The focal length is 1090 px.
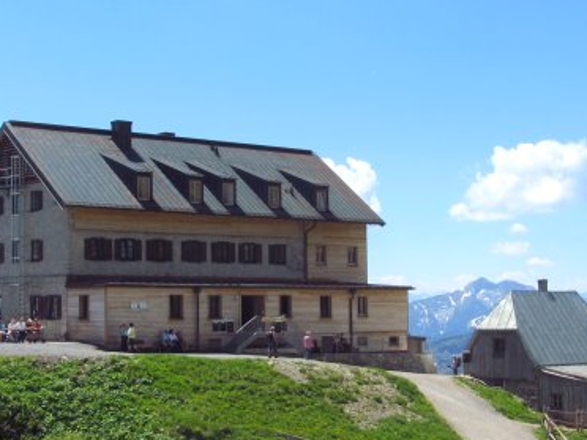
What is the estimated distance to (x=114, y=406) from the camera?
132ft

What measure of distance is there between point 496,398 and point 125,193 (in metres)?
21.4

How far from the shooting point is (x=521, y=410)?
51.1 meters

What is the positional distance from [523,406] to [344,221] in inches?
655

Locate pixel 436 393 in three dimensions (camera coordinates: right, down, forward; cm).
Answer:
(661, 803, 5038)

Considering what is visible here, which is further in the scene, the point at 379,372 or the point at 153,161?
the point at 153,161

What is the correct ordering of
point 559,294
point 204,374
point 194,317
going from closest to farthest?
point 204,374, point 194,317, point 559,294

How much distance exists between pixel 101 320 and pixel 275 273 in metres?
13.5

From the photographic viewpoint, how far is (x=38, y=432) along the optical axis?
3820 cm

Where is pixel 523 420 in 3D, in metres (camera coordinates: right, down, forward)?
(10.49, 9.16, 49.75)

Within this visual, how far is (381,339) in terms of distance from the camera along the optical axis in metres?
61.1

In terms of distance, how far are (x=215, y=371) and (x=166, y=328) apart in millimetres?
7945

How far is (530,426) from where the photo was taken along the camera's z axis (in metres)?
48.6

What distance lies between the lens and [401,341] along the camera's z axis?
203 feet

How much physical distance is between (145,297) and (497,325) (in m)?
20.1

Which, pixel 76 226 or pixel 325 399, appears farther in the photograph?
pixel 76 226

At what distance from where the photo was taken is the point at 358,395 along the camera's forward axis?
46119mm

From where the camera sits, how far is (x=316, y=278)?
208 ft

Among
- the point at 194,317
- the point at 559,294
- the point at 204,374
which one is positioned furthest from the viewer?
the point at 559,294

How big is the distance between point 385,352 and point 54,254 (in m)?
17.8

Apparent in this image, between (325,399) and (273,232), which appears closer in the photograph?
(325,399)

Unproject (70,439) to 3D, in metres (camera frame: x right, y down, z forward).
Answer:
(-7.66, 7.52, 37.17)

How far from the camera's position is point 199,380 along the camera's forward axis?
4385 cm
